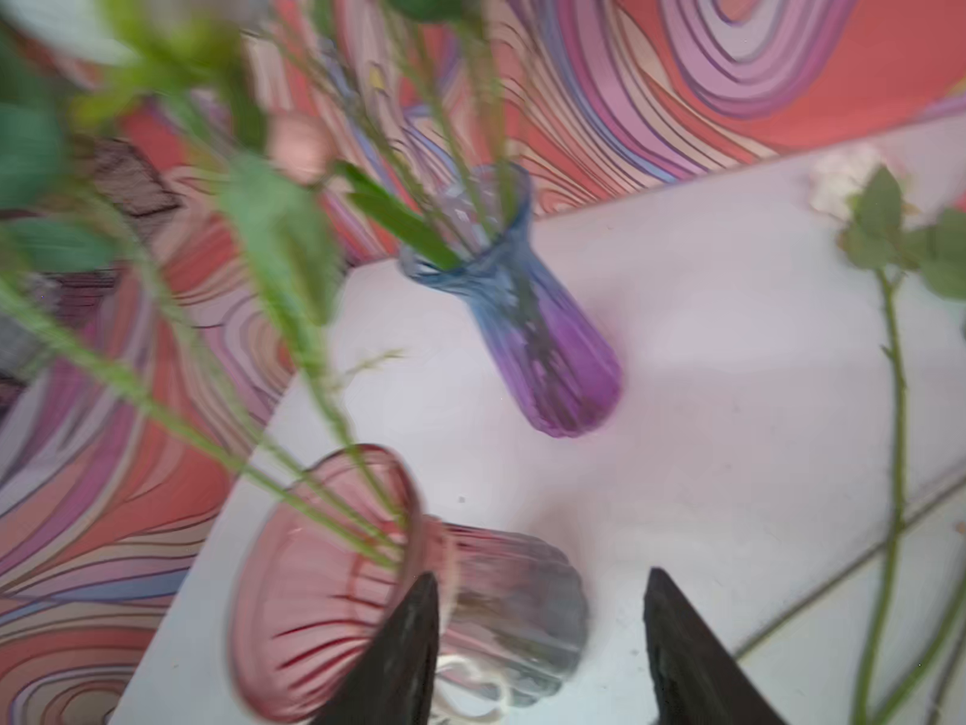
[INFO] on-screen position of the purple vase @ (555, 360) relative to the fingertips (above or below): Above.
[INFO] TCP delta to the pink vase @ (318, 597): Left by 102 mm, then down by 95 mm, then forward by 66 mm.
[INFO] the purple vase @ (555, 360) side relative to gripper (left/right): Right.
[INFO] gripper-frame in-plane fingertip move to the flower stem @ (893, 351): Right by 283 mm, then down by 47 mm.
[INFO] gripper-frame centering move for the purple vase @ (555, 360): Right by 20 mm, then down by 57 mm.
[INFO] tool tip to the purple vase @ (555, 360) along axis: 225 mm.
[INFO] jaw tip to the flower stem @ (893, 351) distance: 361 mm.
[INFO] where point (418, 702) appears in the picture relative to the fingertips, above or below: Below.
